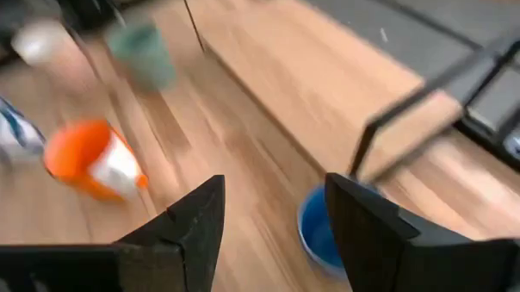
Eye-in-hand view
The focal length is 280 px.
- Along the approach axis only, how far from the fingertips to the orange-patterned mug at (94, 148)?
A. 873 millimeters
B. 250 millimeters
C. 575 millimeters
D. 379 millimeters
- B.
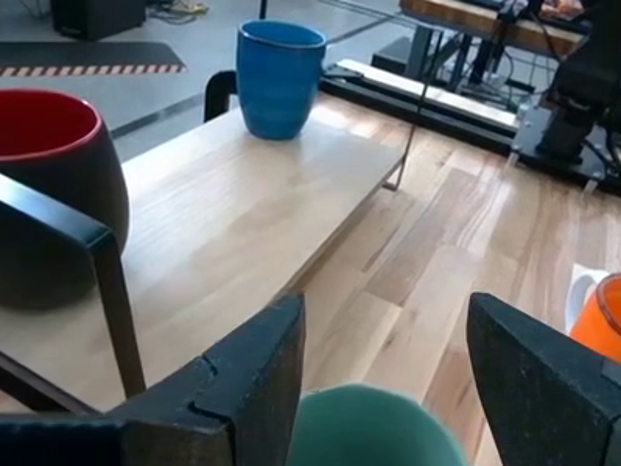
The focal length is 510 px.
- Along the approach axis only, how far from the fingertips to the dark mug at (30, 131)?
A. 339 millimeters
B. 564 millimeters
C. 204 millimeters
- C.
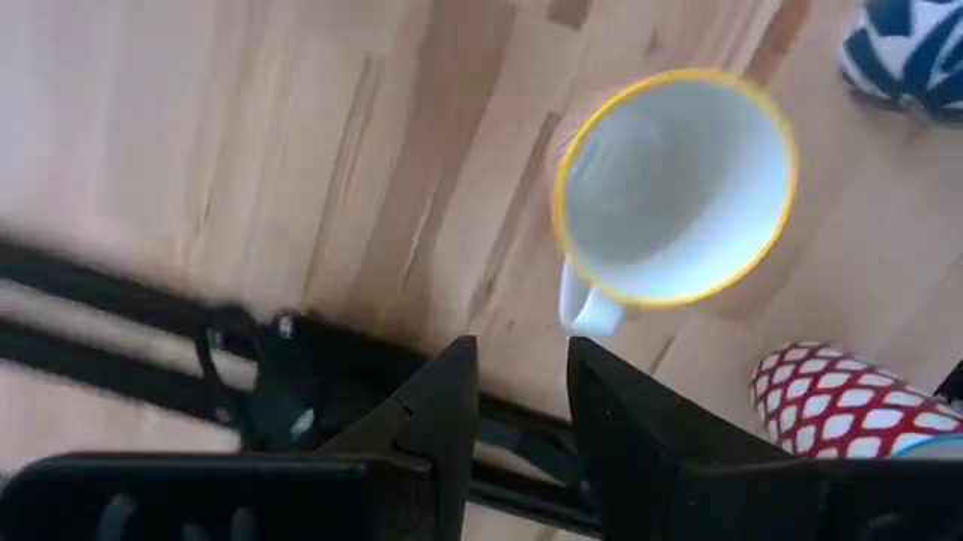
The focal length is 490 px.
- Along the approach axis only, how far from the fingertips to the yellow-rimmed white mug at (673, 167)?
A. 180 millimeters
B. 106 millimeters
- A.
